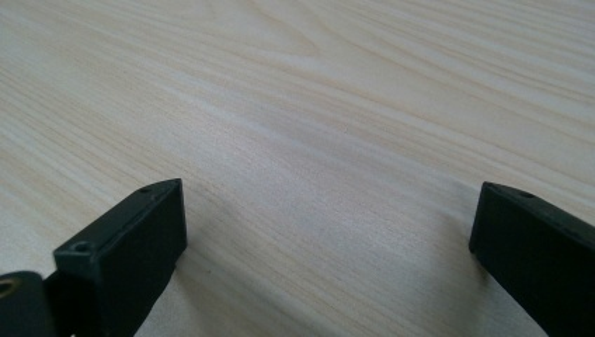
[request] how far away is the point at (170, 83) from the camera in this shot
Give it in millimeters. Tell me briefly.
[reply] Around 130 mm.
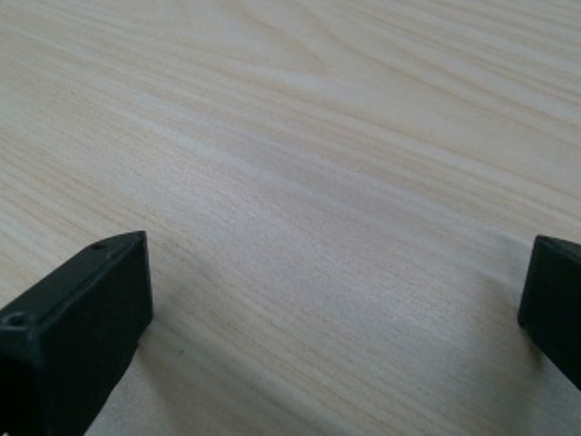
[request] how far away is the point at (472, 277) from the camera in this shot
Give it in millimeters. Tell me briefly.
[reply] Around 103 mm.
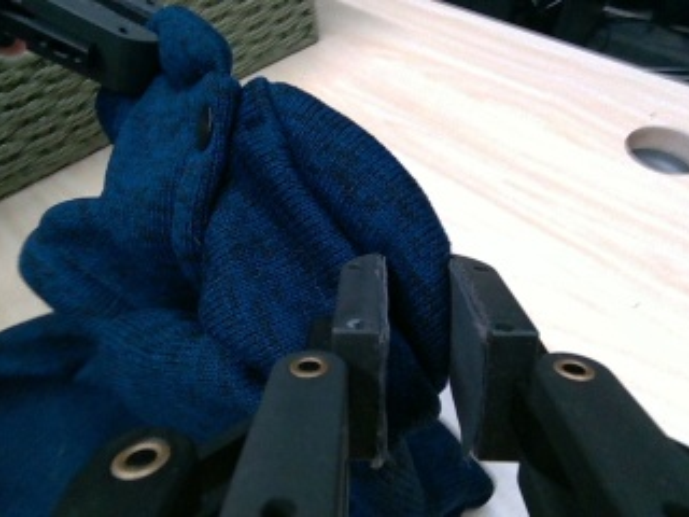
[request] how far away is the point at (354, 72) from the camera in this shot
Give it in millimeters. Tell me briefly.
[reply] Around 385 mm.
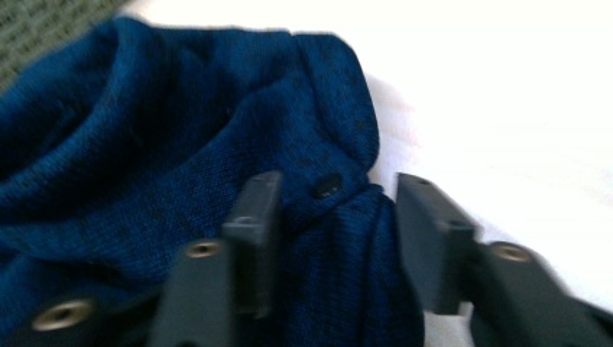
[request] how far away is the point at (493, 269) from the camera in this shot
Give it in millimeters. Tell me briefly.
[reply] Around 62 mm.
